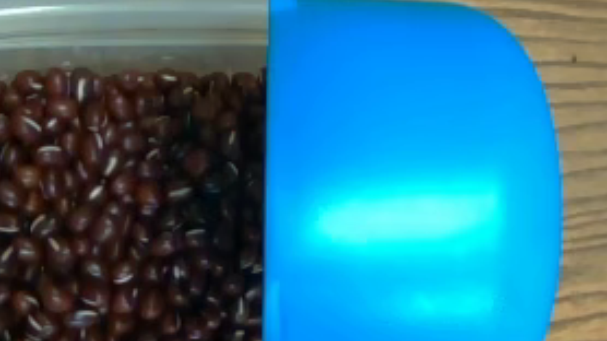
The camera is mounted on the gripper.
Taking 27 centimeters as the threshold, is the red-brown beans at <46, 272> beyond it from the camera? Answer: no
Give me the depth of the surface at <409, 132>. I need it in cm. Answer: 10.6 centimeters
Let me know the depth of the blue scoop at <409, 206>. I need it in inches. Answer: 4.1 inches
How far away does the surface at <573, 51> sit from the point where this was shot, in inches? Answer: 12.0 inches
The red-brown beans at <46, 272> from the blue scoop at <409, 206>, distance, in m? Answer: 0.094 meters
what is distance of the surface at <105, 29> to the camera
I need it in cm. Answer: 14.4 centimeters
